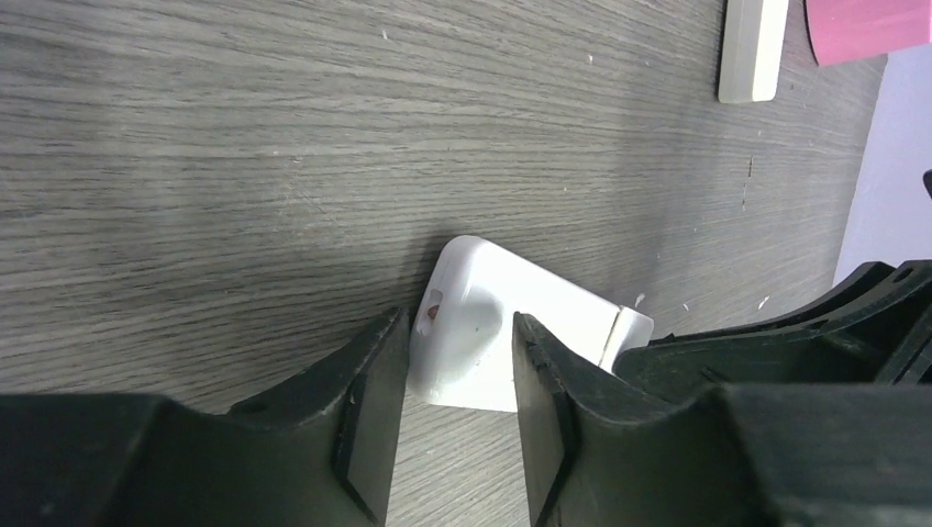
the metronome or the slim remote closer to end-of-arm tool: the slim remote
